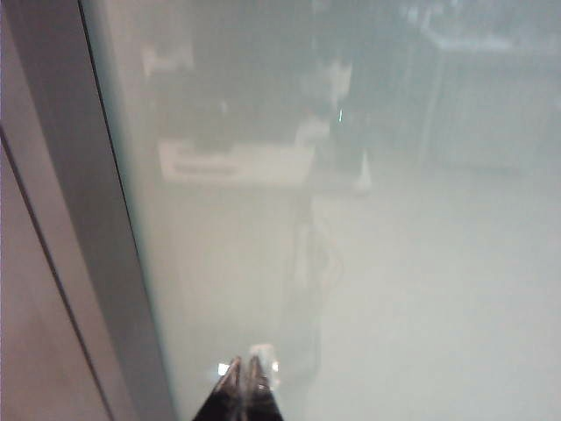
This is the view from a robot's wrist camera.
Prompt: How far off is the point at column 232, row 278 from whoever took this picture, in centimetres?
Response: 35.1

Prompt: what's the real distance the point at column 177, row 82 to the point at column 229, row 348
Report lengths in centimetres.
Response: 26.2

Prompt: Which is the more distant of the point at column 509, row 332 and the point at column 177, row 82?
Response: point at column 509, row 332

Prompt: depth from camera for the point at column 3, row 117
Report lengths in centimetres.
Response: 22.0

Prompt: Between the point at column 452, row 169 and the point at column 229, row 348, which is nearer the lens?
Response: point at column 452, row 169

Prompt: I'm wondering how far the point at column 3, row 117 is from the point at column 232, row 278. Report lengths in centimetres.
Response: 20.4

